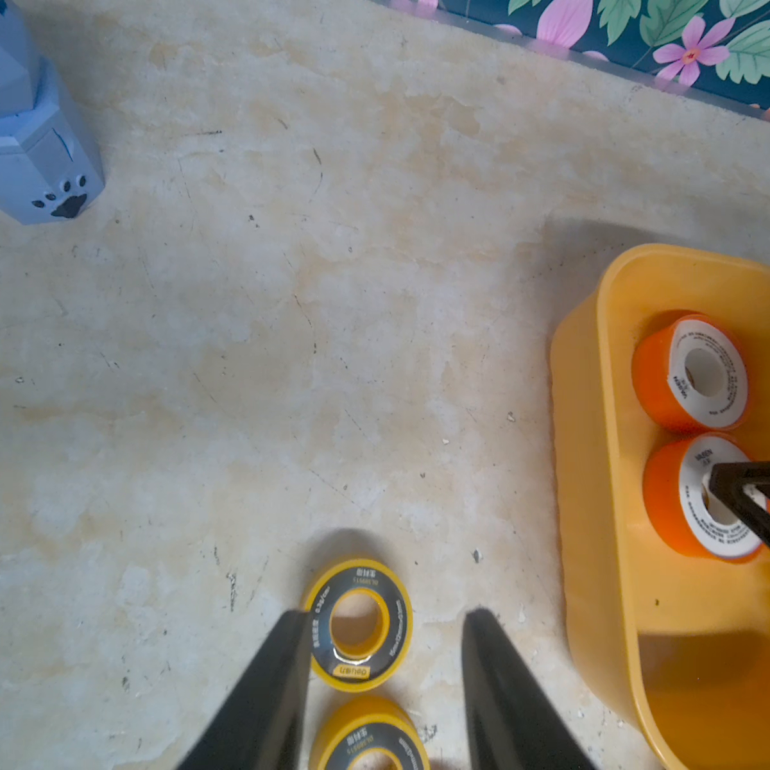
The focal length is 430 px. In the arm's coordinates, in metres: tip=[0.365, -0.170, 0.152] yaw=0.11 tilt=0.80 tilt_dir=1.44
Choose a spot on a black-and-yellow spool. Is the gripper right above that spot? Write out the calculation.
Black-and-yellow spool: at (357, 624)
Spot straight below the gripper: (336, 577)
Error right in the image ≈ 0.014 m
Error up in the image ≈ -0.023 m
Image right, in the arm's axes = (cos(yaw), sin(yaw)) = (cos(0.11), sin(0.11)) = (0.994, 0.110)
Image up, in the arm's axes = (-sin(yaw), cos(yaw)) = (-0.110, 0.994)
Move = error right × image right + error up × image up = 0.014 × (0.994, 0.110) + (-0.023) × (-0.110, 0.994) = (0.016, -0.021) m
Target = tip + move = (0.365, -0.170) + (0.016, -0.021) = (0.381, -0.191) m
Length of the move = √(0.016² + (-0.021)²) = 0.026 m
Lined up (within 0.02 m)? 0.026 ≥ 0.02, so no
